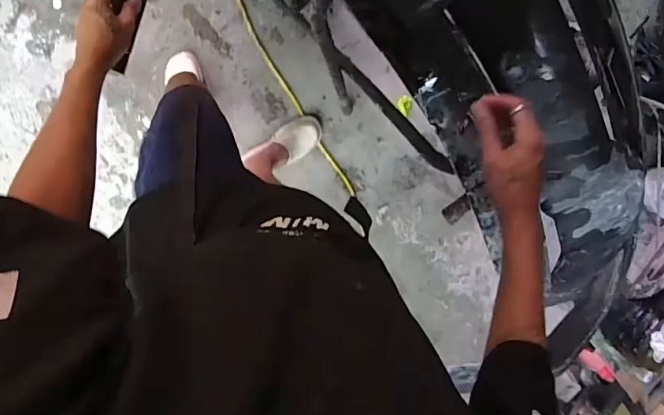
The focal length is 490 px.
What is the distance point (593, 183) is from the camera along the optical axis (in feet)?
2.17

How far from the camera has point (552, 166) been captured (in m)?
0.67

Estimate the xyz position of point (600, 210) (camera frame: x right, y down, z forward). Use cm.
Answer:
(48.5, 2.0, 76.6)

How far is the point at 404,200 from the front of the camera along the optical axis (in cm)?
157.7

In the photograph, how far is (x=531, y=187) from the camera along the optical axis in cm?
46.8

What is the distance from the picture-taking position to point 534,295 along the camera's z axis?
0.46m

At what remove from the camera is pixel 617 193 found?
2.392 feet

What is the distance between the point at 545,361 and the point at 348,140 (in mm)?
1091

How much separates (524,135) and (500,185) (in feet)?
0.19

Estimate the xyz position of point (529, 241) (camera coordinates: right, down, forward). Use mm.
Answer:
(204, 38, 465)

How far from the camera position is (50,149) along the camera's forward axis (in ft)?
1.30

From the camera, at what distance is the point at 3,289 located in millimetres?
260

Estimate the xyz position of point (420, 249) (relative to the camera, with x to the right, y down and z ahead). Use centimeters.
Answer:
(31.4, 14.7, 167.2)

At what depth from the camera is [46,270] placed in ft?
0.96
